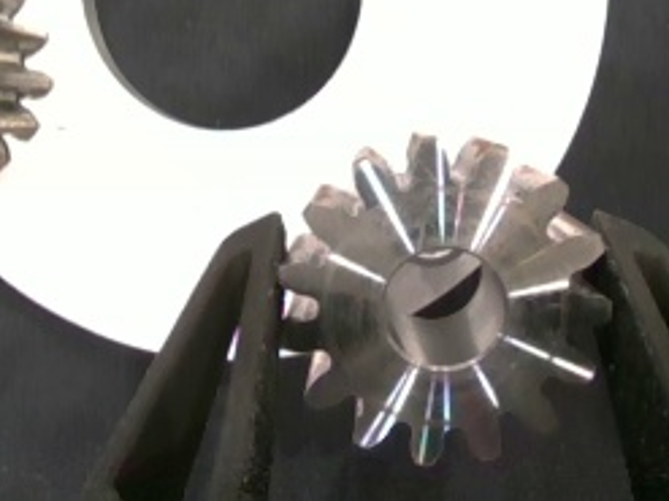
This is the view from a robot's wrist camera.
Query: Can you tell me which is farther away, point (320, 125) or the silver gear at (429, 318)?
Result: point (320, 125)
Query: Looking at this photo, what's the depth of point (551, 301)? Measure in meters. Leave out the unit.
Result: 0.106
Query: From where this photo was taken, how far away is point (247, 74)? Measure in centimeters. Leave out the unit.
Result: 16.8
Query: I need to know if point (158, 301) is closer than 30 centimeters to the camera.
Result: yep
